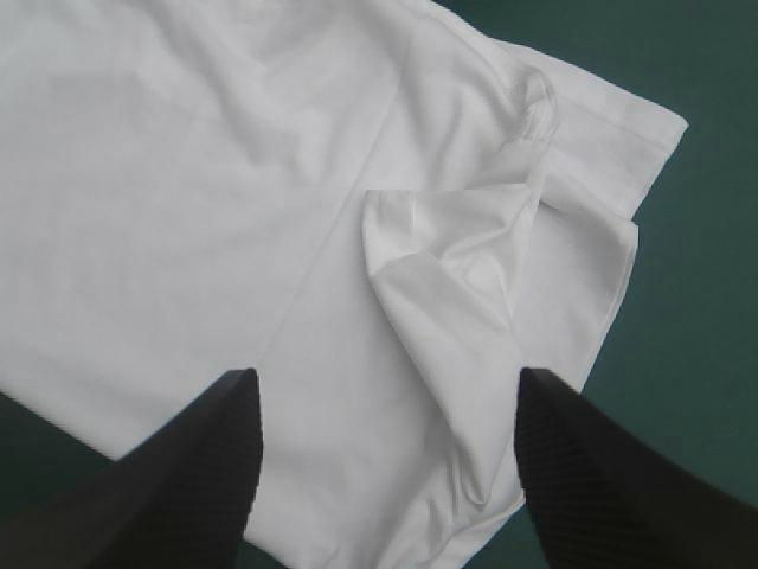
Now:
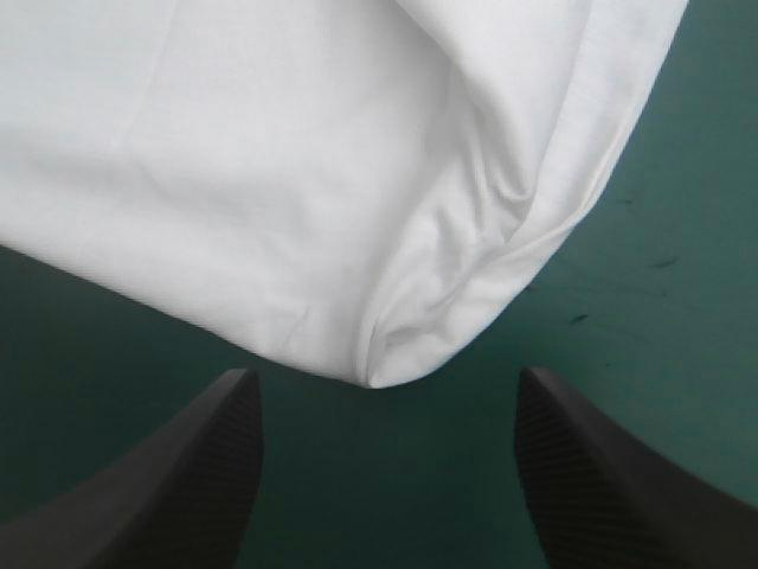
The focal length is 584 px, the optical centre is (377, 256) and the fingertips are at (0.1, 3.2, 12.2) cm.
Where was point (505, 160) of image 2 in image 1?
[472, 478]
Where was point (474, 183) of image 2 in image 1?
[453, 486]
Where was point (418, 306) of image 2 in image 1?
[413, 564]
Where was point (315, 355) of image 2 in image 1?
out of view
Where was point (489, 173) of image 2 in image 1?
[463, 483]
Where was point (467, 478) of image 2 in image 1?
out of view
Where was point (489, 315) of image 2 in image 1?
[458, 566]
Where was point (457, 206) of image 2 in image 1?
[442, 500]
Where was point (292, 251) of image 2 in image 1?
[332, 505]
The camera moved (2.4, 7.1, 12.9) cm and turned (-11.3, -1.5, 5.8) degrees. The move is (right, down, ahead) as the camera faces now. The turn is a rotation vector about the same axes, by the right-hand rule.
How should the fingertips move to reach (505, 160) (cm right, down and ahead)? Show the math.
Same point in image 1: (472, 478)
Lens distortion: small
Without the rotation = (472, 478) rotated by (11.3, 1.5, -5.8) degrees = (498, 344)
Disparity in y = 344 - 160 = 184 px
Pixels from centre = 344 - 256 = 88 px
Depth = (focal length * move down - pixels from centre * move ahead) / disparity = (584 * 7.1 - 88 * 12.9) / 184 = (4146.4 - 1135.2) / 184 = 3011.2 / 184 = 16.4 cm
Right of the camera = (x - centre x) * depth / focal length = (505 - 377) * 16.4 / 584 = 3.6 cm
Down from the camera = (y - centre y) * depth / focal length = (160 - 256) * 16.4 / 584 = -2.7 cm
Offset = (right, down, depth) - fingertips = (3.6, -2.7, 16.4) - (0.1, 3.2, 12.2) = (3.5, -5.9, 4.2) cm
Is that point where the fingertips would close? no
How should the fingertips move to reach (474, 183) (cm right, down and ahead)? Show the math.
Same point in image 1: (453, 486)
Lens distortion: small
Without the rotation = (453, 486) rotated by (11.3, 1.5, -5.8) degrees = (480, 353)
Disparity in y = 353 - 183 = 170 px
Pixels from centre = 353 - 256 = 97 px
Depth = (focal length * move down - pixels from centre * move ahead) / disparity = (584 * 7.1 - 97 * 12.9) / 170 = (4146.4 - 1251.3) / 170 = 2895.1 / 170 = 17.0 cm
Right of the camera = (x - centre x) * depth / focal length = (474 - 377) * 17.0 / 584 = 2.8 cm
Down from the camera = (y - centre y) * depth / focal length = (183 - 256) * 17.0 / 584 = -2.1 cm
Offset = (right, down, depth) - fingertips = (2.8, -2.1, 17.0) - (0.1, 3.2, 12.2) = (2.7, -5.3, 4.8) cm
Is that point where the fingertips would close? no
